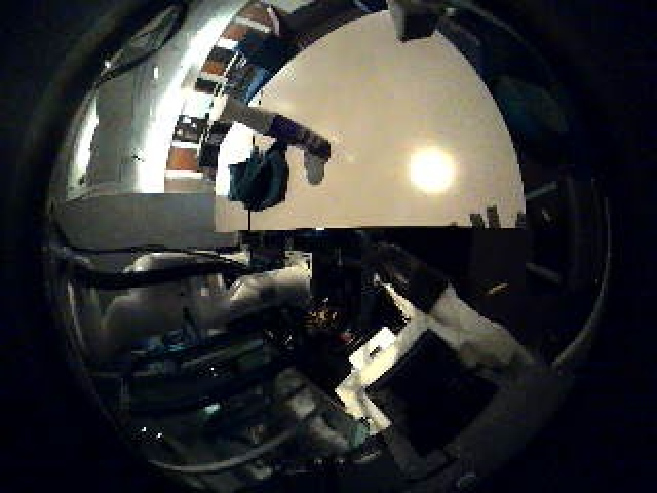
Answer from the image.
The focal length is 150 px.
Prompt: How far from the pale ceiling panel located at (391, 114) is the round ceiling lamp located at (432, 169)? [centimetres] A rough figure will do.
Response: Approximately 15 cm.

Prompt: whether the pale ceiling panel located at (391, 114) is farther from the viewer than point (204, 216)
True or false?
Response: false

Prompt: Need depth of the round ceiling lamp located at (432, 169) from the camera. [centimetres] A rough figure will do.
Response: Maybe 21 cm.

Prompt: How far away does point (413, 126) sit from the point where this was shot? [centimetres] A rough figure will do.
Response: Estimated at 22 cm.

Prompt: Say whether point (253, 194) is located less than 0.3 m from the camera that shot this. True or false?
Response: false

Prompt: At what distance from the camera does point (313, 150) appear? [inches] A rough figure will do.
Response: Maybe 13 in.

